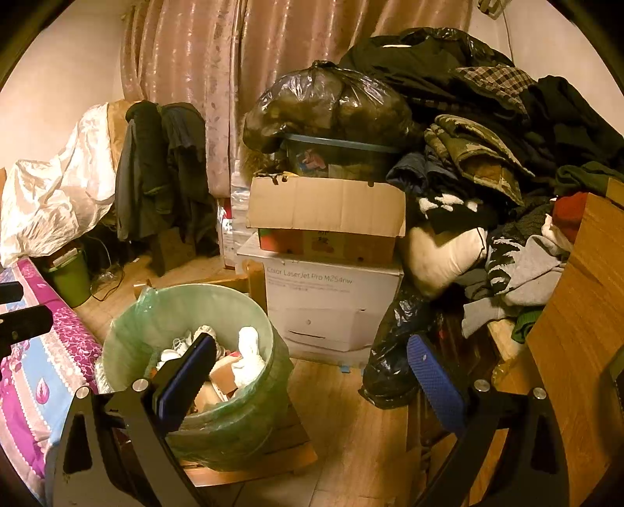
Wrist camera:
- Is the spot at pixel [446, 328] at less than 44 centimetres from the camera?
(a) Yes
(b) No
- b
- the depth at the spot at pixel [202, 360]?
(a) 4.2 centimetres
(b) 9.1 centimetres
- b
- Report the point-to-point distance between the spot at pixel [202, 360] and the spot at pixel [464, 143].
(a) 32.2 centimetres
(b) 54.7 centimetres
(c) 19.0 centimetres
- b
- Range to the spot at pixel [514, 217]?
(a) 37.5 centimetres
(b) 12.4 centimetres
(c) 25.9 centimetres
(d) 17.9 centimetres
- a
- Please estimate how far the spot at pixel [514, 217] lies from the spot at pixel [296, 421].
(a) 16.9 centimetres
(b) 63.0 centimetres
(c) 32.7 centimetres
- b
- How far is the spot at pixel [296, 421] from where the picture was taken?
(a) 40.6 centimetres
(b) 74.3 centimetres
- a
- What's the depth of the spot at pixel [484, 259] in this frame?
(a) 40.6 centimetres
(b) 27.5 centimetres
(c) 12.6 centimetres
(d) 18.6 centimetres
- a
- Assess if the spot at pixel [464, 143] is at a larger distance from the camera than the spot at pixel [183, 192].
(a) Yes
(b) No
- b
